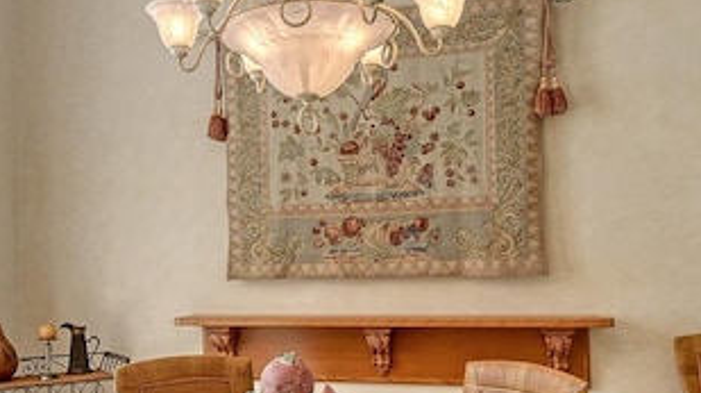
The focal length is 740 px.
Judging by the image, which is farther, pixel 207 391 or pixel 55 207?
pixel 55 207

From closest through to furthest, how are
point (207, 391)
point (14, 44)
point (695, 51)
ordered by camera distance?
point (207, 391)
point (695, 51)
point (14, 44)

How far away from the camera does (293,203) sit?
3.65m

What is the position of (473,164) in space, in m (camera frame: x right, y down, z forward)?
(0.54, -0.14, 3.50)

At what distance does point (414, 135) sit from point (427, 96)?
0.19 metres

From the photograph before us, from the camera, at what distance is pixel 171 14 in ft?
7.02

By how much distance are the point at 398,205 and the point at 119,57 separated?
5.69 feet

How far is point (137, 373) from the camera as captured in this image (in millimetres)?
2425

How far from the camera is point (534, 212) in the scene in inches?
135

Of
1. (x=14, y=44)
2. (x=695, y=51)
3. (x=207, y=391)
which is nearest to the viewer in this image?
(x=207, y=391)

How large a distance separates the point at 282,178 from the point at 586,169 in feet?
4.56

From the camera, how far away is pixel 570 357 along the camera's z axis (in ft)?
10.9

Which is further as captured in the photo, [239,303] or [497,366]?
[239,303]

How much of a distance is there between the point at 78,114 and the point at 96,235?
2.23 ft

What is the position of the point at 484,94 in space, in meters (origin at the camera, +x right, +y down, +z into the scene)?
(0.59, -0.45, 3.51)

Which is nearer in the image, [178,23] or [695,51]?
[178,23]

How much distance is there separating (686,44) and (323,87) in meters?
2.01

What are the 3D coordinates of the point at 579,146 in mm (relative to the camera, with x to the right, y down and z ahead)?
(1003, -212, 3479)

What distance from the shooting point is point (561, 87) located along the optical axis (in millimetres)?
3459

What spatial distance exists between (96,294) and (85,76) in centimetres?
120

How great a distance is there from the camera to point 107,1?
4.04 m

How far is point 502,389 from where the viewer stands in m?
2.37

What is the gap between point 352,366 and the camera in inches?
139
